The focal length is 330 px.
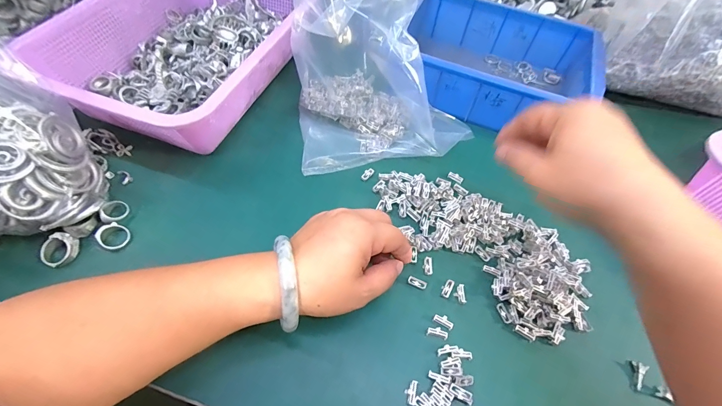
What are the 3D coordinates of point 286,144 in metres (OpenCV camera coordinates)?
(-0.088, -0.070, 0.389)

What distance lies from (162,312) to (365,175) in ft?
0.725

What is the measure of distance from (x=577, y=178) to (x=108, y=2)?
0.508 m

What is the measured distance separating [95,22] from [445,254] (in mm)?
457

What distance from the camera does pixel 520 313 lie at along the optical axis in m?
0.279

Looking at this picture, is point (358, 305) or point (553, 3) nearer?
point (358, 305)

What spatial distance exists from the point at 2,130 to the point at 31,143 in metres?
0.042

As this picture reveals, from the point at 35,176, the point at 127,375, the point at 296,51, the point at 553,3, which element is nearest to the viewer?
the point at 127,375

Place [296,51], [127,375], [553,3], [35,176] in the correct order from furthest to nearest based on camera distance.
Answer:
[553,3] > [296,51] > [35,176] > [127,375]

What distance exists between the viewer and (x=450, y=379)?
0.246 meters

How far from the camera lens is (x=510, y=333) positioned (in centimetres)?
27.7

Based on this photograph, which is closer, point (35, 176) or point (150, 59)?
point (35, 176)

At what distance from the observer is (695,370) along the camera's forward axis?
0.544ft

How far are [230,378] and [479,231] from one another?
0.251 meters

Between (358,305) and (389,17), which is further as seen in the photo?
(389,17)

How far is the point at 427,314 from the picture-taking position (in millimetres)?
280

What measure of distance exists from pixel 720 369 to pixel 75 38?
57.6 cm

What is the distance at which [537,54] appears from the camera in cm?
46.7

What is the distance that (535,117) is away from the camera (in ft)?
0.729

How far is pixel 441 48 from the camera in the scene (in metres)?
0.512

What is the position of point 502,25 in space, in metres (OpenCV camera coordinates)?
(0.199, -0.249, 0.455)

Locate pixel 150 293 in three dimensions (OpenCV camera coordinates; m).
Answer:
(-0.134, 0.058, 0.208)

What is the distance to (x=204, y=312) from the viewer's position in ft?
0.676
